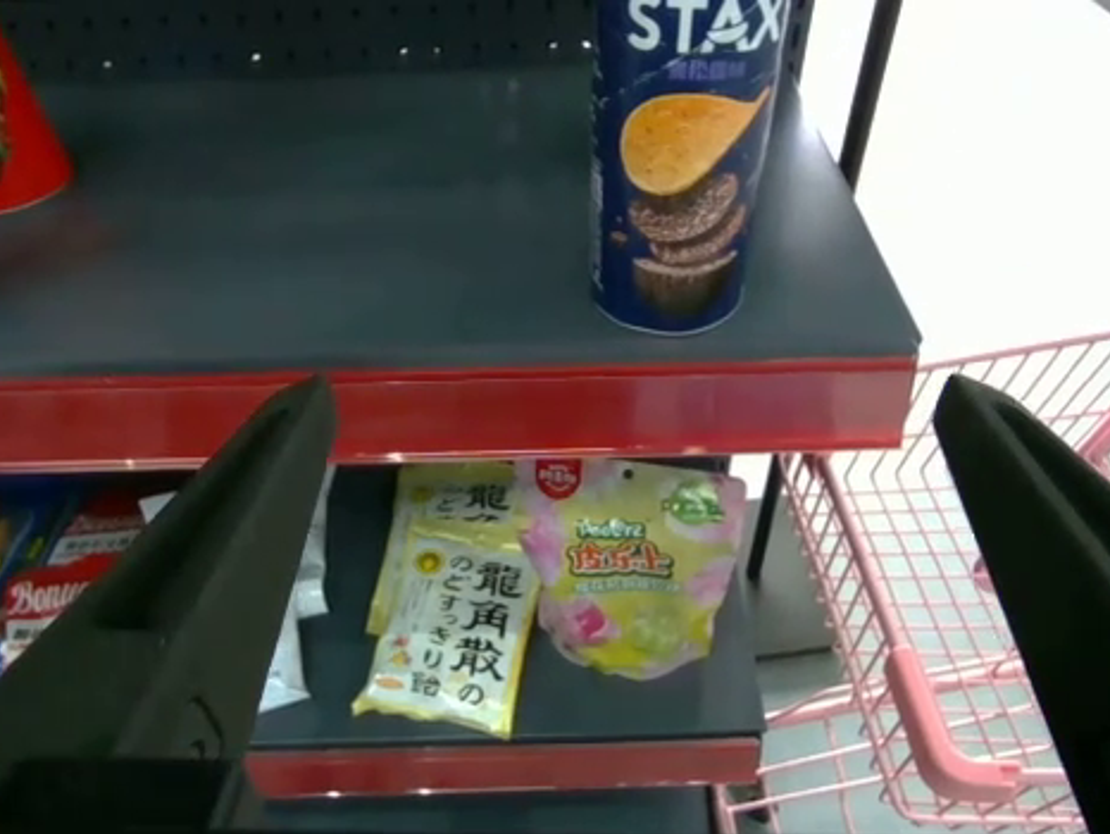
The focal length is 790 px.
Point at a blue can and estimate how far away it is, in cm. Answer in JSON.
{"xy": [687, 51], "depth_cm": 23.7}
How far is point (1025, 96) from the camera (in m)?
2.549
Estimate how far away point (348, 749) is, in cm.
63.8
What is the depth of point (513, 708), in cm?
64.2
